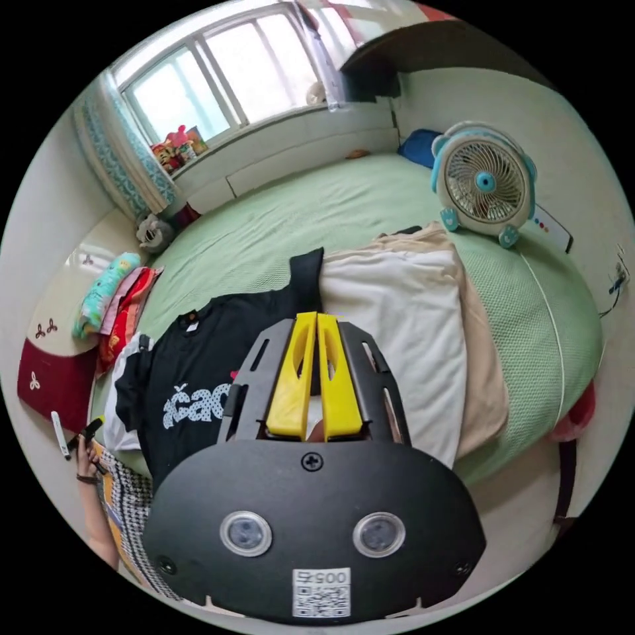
Operator: The surface at (244,385) and the surface at (401,177): how much farther off is the second one in centimetres? Answer in JSON.
Robot: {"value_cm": 56.1}
Operator: How much distance separates the camera from the surface at (336,201) in centimetres? Answer in JSON.
Robot: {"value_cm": 62.4}
Operator: Compute the depth of the surface at (205,391) in camera coordinates. Use centimetres. Answer in JSON.
Robot: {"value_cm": 35.0}
Operator: Compare the depth of the surface at (374,169) and the surface at (376,241); which is closer to the camera? Answer in JSON.
Robot: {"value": "surface at (376,241)"}
